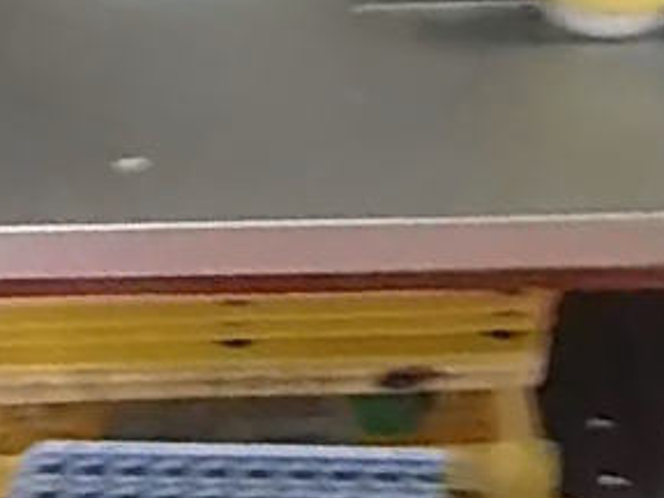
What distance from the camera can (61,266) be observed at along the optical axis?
331 mm

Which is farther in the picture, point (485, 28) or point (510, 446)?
point (510, 446)

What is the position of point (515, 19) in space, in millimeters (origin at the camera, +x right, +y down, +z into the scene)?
(51, -64, 388)

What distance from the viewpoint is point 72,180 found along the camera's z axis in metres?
0.34

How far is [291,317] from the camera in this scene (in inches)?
16.49

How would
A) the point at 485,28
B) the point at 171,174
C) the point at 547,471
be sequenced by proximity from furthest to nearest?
the point at 547,471 > the point at 485,28 > the point at 171,174

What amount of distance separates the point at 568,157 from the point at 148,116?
112 mm

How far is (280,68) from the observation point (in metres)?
0.37

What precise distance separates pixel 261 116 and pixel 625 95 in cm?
9.9

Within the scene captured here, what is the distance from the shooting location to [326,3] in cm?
39.2

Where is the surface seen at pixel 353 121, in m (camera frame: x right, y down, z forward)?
(0.005, -0.034, 0.362)

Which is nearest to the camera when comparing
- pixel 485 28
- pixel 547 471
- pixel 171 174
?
pixel 171 174

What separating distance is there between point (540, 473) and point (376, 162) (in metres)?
0.15

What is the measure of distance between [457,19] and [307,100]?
5.5 cm

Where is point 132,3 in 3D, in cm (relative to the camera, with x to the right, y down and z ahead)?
(-5.9, -7.2, 39.1)

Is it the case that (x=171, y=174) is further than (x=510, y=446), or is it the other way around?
(x=510, y=446)

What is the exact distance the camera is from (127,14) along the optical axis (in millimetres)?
388

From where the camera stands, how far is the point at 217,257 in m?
0.33

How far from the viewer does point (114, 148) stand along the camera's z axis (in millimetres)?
345

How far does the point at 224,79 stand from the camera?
1.197 feet

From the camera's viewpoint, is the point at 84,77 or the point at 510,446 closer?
the point at 84,77

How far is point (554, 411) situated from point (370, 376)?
0.255 ft

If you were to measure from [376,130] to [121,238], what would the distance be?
0.259ft
